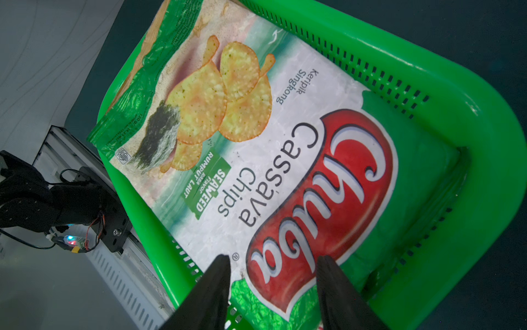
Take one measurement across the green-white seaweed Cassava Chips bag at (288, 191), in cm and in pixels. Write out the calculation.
Real size ≈ 29.9 cm
Edges: (128, 82), (395, 264)
Apparent size = sqrt((395 - 128)^2 + (264 - 82)^2) = 323 px
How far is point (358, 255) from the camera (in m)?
0.12
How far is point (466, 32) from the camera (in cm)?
21.3
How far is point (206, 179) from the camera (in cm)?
15.7
